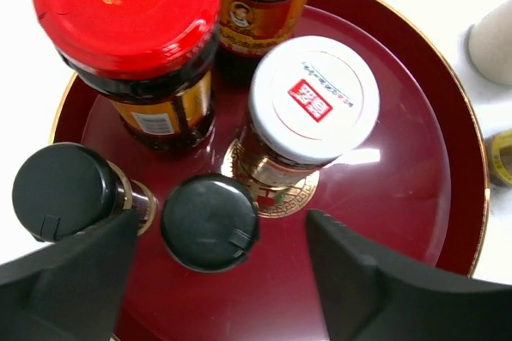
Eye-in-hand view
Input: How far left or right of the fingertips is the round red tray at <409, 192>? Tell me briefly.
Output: Something like 5.5 inches right.
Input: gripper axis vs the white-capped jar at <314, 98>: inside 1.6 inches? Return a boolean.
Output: False
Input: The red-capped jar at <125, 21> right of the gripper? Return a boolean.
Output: False
